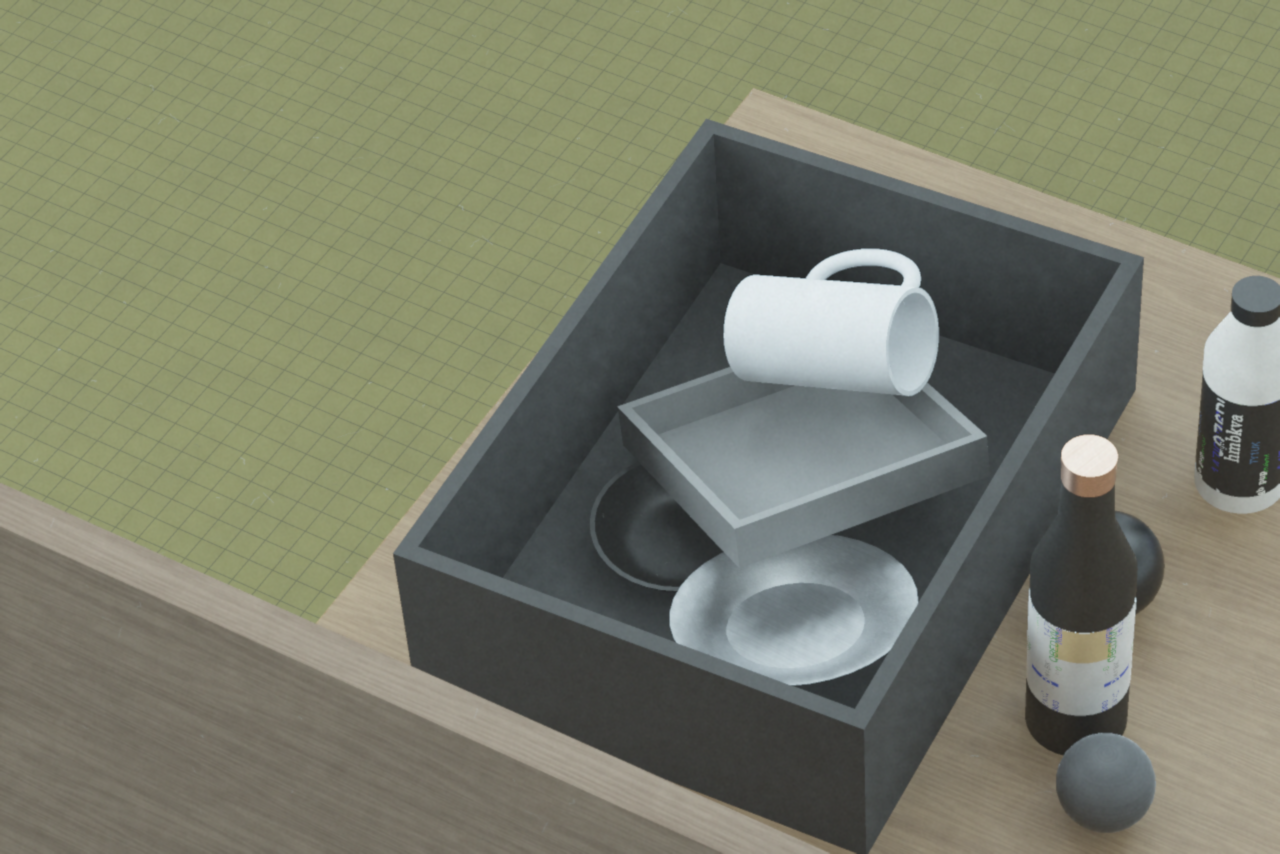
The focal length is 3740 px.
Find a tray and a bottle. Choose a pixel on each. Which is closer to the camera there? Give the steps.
Tray: pixel (797, 457), depth ≈ 229.6 cm
Bottle: pixel (1081, 607), depth ≈ 207.9 cm
Compare the depths: 207.9 < 229.6
Answer: bottle
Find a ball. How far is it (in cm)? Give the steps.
Location: (1105, 783)
Edges: (1056, 783), (1155, 783)
Apparent size = 1155 − 1056 = 99 px
Real size ≈ 5.6 cm
Distance = focal length × real size ÷ apparent size = 3740 × 5.6 ÷ 99 = 211.6 cm
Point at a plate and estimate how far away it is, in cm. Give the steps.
Location: (797, 610)
Edges: (672, 632), (916, 593)
Apparent size = √((916 − 672)² + (632 − 593)²) = 247 px
Real size ≈ 14.6 cm
Distance = focal length × real size ÷ apparent size = 3740 × 14.6 ÷ 247 = 221.1 cm
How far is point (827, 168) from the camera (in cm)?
235.0
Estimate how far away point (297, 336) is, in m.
3.28
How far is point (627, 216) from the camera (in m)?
3.36
